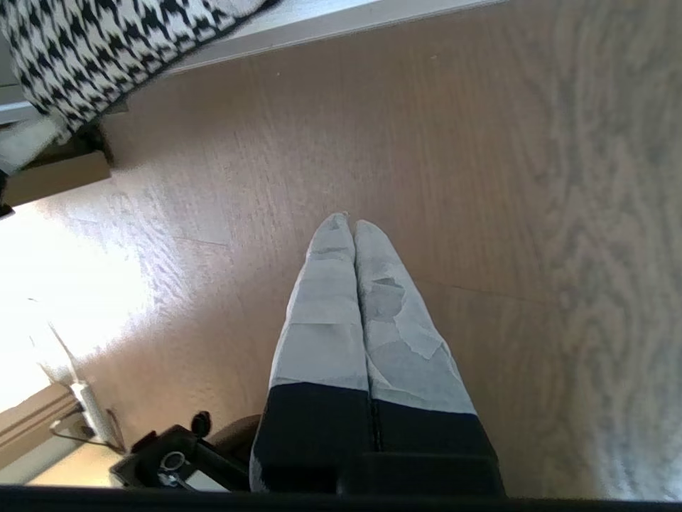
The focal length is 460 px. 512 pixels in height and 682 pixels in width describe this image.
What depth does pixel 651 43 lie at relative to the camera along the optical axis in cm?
27.0

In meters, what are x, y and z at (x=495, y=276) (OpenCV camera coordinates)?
(0.126, 0.017, 0.387)

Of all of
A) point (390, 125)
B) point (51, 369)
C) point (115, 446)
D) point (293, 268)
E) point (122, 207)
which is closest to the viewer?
point (390, 125)

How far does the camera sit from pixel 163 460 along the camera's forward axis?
0.455 meters

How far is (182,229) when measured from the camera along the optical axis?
2.140 feet

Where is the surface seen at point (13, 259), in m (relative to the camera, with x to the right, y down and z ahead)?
(-0.978, 0.011, 1.301)

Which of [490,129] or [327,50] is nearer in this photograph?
[490,129]

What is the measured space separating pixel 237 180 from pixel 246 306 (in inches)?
7.36

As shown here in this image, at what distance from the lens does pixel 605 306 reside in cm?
34.5

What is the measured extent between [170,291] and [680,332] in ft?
2.199

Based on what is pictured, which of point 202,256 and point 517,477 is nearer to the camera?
point 517,477

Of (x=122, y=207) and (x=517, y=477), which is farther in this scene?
(x=122, y=207)

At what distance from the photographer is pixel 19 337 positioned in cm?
167.3

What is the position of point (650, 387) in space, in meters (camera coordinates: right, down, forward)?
(0.225, 0.096, 0.349)

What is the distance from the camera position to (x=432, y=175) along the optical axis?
383 millimetres

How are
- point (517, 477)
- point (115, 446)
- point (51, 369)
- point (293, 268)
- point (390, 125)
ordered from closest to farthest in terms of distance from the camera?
1. point (390, 125)
2. point (517, 477)
3. point (293, 268)
4. point (115, 446)
5. point (51, 369)

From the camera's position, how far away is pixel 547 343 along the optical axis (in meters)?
0.383

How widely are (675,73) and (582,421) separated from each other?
0.269 meters

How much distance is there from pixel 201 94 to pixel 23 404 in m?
1.422

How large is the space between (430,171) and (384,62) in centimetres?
9.3

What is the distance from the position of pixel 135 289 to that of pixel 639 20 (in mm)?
823

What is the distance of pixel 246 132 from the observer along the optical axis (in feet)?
1.617

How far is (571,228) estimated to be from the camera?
0.336 meters
